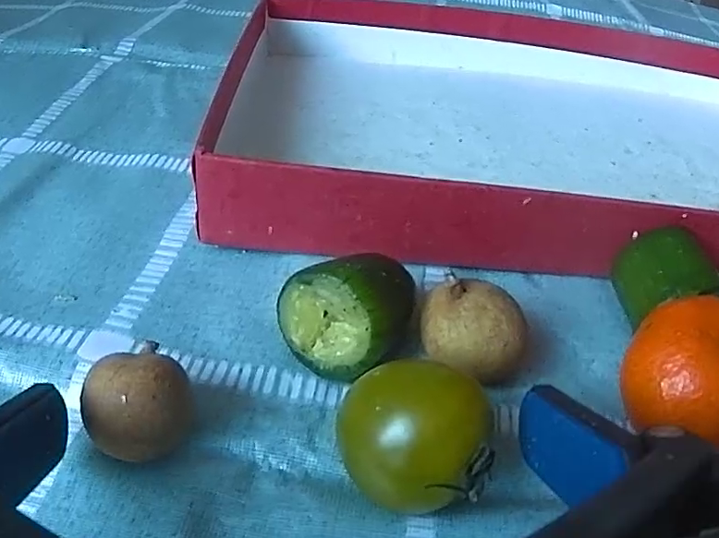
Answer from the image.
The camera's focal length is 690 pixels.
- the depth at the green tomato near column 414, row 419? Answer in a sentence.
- The camera is separated from the green tomato near column 414, row 419 by 13.4 cm.
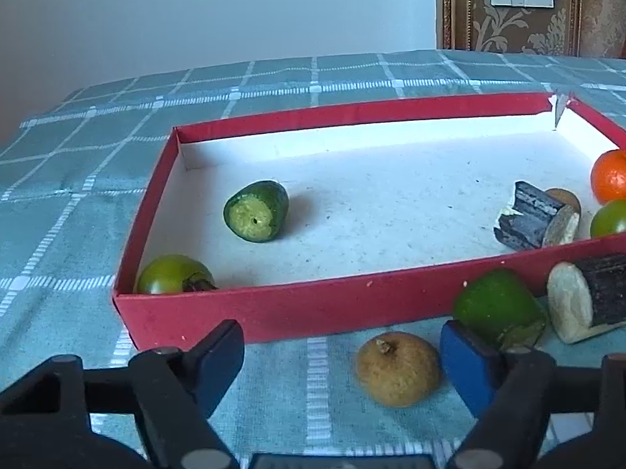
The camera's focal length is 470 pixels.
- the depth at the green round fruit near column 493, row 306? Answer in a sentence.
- The camera is separated from the green round fruit near column 493, row 306 by 16.6 cm.
